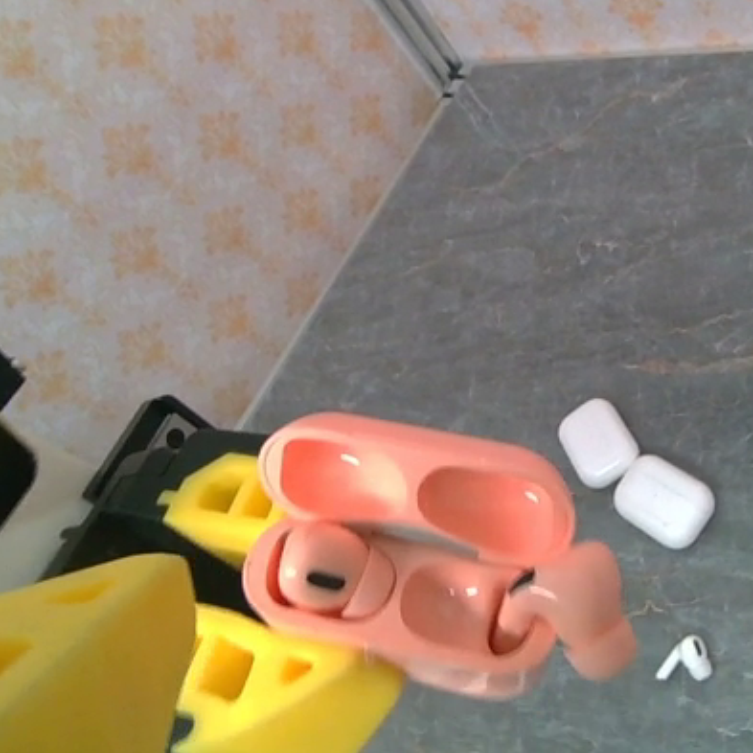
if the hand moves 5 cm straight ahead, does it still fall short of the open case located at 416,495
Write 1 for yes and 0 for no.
0
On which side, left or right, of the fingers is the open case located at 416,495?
Left, I think.
